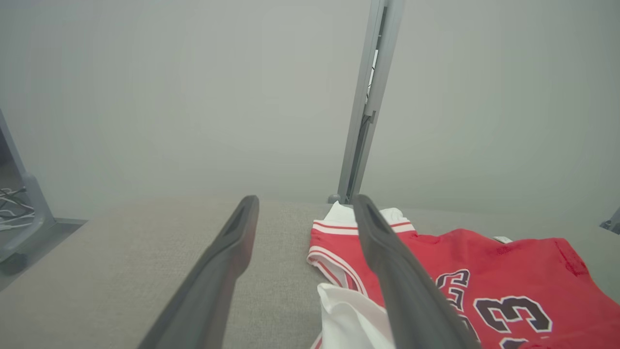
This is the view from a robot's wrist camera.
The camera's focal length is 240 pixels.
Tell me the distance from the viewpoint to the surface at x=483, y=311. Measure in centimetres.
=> Approximately 25.2 cm
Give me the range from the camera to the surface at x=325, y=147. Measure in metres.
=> Approximately 0.678 m
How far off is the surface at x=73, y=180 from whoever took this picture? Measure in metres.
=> Approximately 0.707 m
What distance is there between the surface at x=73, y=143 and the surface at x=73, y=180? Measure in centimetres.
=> Approximately 13.3 cm
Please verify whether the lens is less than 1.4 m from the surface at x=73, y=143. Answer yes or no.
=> Yes
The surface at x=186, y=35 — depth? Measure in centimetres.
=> Approximately 54.0 cm
